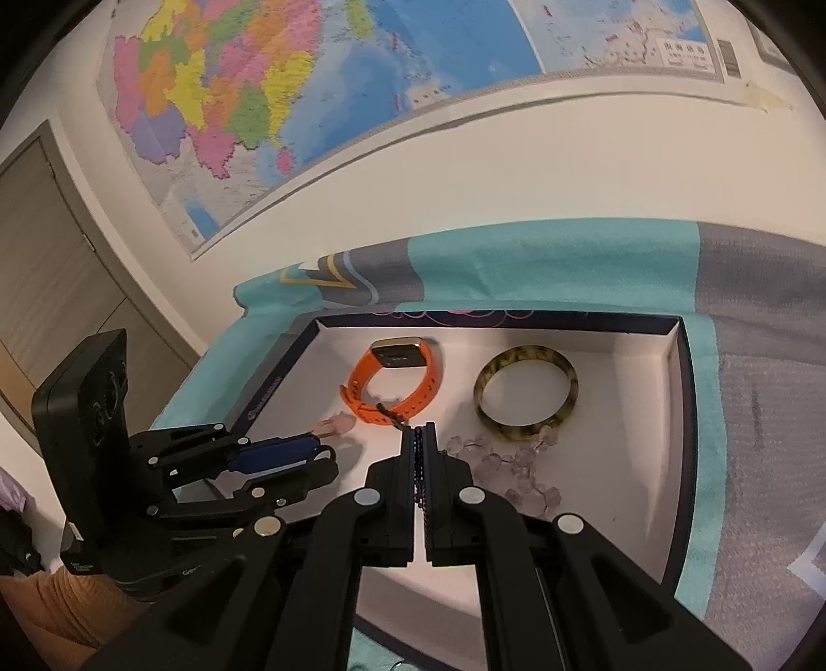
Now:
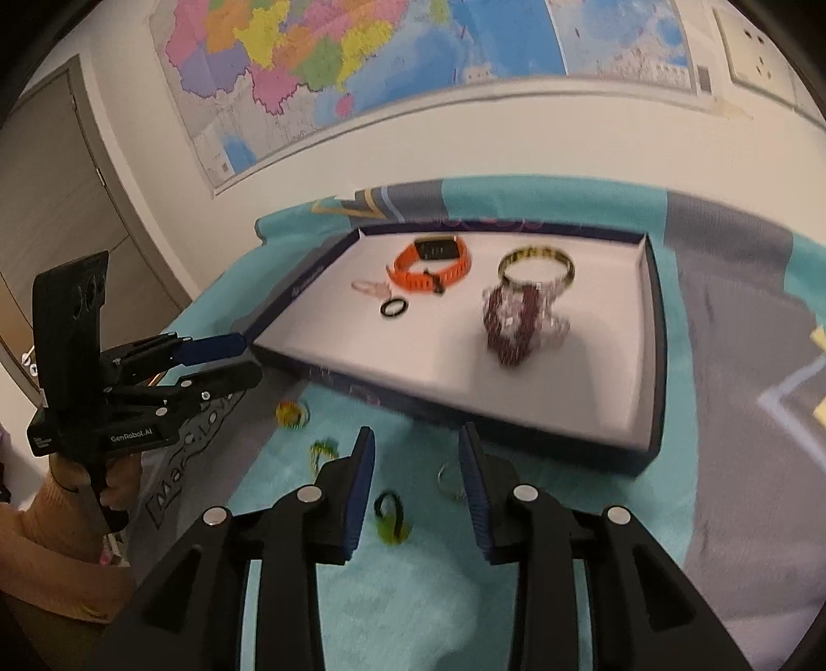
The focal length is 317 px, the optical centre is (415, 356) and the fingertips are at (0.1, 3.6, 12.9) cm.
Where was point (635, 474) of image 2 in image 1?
out of view
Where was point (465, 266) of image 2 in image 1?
[435, 382]
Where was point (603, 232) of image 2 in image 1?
[618, 318]
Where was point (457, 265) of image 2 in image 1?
[424, 383]
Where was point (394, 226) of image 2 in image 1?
[353, 317]
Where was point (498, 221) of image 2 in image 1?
[473, 311]
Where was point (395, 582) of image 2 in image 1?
out of view
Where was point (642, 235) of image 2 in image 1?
[673, 318]
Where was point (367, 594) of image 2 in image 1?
out of view
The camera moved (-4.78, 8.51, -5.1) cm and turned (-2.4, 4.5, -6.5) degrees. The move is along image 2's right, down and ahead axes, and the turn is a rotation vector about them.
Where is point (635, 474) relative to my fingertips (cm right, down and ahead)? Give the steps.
Same point in image 1: out of view, so can't triangulate
Depth ≈ 11.0 cm
Right of the camera ≈ 9.9 cm
Down from the camera ≈ 5.3 cm
Offset = (right, down, depth) - fingertips = (9.9, 5.3, 11.0) - (0.1, 3.6, 12.9) = (9.8, 1.7, -1.9) cm
Between the fingers? no
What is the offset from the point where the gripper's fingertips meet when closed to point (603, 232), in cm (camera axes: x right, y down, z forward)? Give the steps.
Same point in image 1: (618, 318)
Lens distortion: too large to triangulate
Depth ≈ 20.7 cm
Right of the camera ≈ 15.0 cm
Down from the camera ≈ -10.0 cm
Offset = (right, down, depth) - fingertips = (15.0, -10.0, 20.7) - (0.1, 3.6, 12.9) = (14.9, -13.6, 7.8) cm
Between the fingers? no
